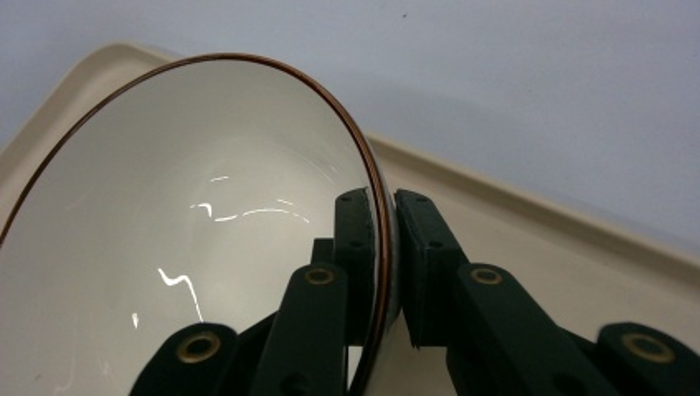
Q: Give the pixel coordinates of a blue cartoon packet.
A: I can't see the blue cartoon packet here.
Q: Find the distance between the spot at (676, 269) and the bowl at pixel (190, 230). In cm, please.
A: I'd say 14.8 cm.
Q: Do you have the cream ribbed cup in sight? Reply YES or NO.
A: NO.
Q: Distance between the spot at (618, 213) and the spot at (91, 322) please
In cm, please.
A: About 16.9 cm.
